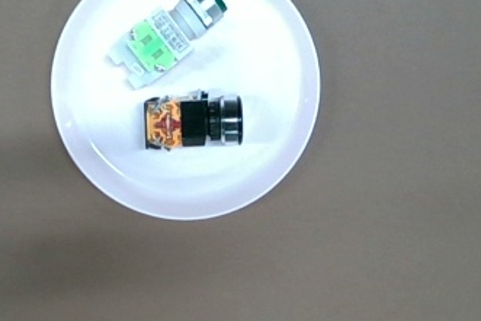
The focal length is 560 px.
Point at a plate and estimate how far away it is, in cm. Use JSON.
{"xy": [257, 55], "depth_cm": 39.8}
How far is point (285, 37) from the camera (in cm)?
39.1
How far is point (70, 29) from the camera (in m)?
0.379
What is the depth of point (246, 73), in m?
0.400
